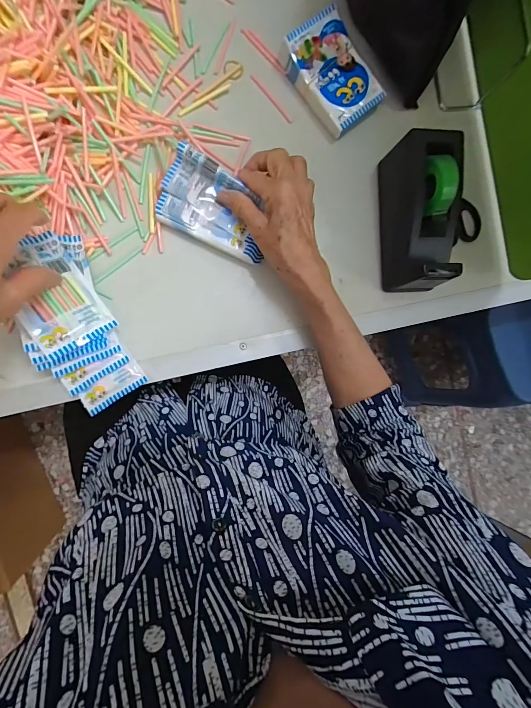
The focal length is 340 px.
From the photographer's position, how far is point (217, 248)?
357 millimetres

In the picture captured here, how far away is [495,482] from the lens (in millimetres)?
1189

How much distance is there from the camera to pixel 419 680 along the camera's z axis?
0.145 m

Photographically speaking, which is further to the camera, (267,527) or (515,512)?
(515,512)

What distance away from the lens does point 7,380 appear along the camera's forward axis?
33.7cm

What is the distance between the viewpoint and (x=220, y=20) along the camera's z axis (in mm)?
362

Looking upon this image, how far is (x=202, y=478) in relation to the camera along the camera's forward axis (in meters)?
0.286

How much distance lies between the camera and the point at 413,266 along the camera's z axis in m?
0.348

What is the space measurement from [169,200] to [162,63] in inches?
5.78

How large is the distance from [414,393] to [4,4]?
3.872 ft

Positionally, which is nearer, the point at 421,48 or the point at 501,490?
the point at 421,48

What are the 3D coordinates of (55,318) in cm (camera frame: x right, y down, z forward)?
(-18.7, -3.2, 30.1)

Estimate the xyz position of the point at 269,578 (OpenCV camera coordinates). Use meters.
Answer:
(0.003, 0.142, 0.213)

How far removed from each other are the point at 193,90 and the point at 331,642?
472mm

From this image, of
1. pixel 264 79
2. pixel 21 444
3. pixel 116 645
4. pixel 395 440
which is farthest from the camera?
pixel 21 444

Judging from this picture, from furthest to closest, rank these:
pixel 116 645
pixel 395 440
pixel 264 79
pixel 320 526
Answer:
1. pixel 264 79
2. pixel 395 440
3. pixel 320 526
4. pixel 116 645

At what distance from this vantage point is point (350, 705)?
0.154 metres

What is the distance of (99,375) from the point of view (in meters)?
0.339

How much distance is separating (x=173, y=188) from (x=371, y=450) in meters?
0.331

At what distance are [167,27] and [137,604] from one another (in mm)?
513

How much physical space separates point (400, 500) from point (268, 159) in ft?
1.099

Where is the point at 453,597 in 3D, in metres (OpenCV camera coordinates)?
(0.110, 0.143, 0.198)

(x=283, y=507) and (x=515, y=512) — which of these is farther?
(x=515, y=512)
